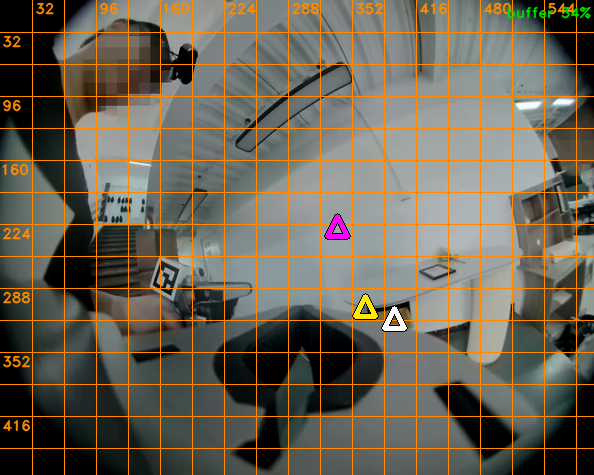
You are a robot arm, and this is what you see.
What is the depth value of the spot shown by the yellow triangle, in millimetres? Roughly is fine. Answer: 635 millimeters
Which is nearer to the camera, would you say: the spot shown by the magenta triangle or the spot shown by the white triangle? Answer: The spot shown by the white triangle
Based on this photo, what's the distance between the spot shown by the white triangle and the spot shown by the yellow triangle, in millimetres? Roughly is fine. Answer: 263 millimeters
